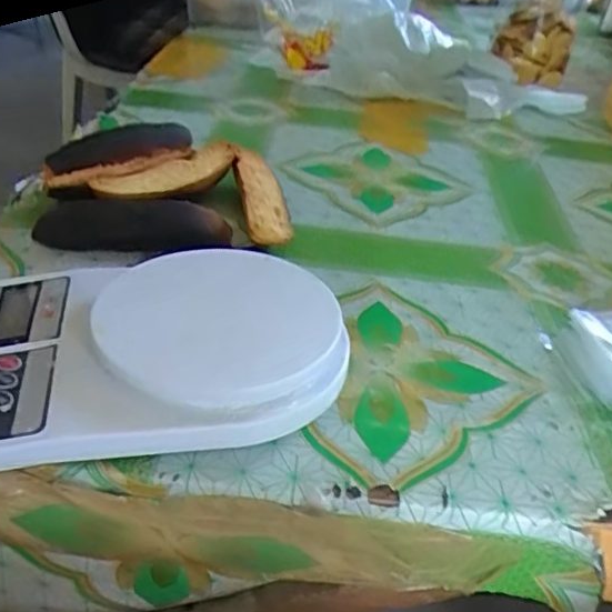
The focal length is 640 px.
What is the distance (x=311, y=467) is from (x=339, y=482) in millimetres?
18

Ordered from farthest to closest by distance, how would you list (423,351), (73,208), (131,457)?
(73,208)
(423,351)
(131,457)

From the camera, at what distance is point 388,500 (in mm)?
307

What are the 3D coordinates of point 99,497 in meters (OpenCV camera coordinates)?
(-0.102, 0.094, 0.311)

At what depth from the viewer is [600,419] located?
0.36m

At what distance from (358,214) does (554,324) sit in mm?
209

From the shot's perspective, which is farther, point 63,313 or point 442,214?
point 442,214

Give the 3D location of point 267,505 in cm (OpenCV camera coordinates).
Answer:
(-1.9, 9.8, 31.2)

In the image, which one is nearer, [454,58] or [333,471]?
[333,471]

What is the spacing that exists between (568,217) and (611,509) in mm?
368

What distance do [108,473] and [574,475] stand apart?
0.24 metres

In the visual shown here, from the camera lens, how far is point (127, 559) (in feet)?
1.08

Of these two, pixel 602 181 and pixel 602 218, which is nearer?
pixel 602 218

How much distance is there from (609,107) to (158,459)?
29.09 inches

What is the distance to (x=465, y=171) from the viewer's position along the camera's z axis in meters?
0.69

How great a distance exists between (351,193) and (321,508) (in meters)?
0.37

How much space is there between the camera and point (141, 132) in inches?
22.02

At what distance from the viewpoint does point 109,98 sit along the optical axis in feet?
2.25

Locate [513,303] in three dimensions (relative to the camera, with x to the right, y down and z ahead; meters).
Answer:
(0.155, -0.002, 0.480)

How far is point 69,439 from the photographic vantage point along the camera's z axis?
0.29m

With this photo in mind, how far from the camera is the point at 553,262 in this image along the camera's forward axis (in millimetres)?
532

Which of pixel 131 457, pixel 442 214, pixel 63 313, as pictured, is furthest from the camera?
pixel 442 214

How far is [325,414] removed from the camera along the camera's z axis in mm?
351
